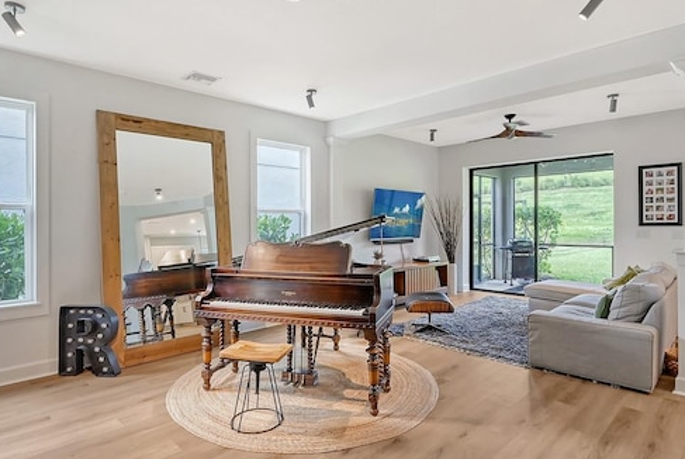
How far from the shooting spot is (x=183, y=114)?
14.4 ft

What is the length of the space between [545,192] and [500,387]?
487cm

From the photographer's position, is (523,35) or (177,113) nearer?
(523,35)

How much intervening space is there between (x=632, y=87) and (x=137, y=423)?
5695 millimetres

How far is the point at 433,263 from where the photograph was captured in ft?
23.2

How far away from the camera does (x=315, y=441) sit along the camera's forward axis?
8.32 ft

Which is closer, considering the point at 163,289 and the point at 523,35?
the point at 523,35

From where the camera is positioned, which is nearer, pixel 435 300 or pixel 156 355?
pixel 156 355

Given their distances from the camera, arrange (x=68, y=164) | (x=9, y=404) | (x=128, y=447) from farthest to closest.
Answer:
(x=68, y=164) → (x=9, y=404) → (x=128, y=447)

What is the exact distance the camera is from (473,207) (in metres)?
8.03

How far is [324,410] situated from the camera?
116 inches

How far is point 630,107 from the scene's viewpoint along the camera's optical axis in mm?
5572

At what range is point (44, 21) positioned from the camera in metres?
2.81

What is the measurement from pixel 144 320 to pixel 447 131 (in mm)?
5167

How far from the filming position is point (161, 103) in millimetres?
4220

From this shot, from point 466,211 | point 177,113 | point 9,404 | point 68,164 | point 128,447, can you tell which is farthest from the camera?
point 466,211

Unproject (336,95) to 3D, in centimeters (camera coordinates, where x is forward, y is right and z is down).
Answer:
(464, -7, -151)

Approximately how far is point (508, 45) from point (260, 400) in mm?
3380

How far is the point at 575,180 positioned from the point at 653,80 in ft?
8.54

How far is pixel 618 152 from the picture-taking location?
6182 mm

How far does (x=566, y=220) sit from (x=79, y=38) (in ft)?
23.3

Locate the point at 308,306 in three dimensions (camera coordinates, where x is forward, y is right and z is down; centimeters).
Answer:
(305, -25, 55)

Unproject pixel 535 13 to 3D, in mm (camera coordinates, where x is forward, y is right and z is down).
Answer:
(2886, 1314, -1484)
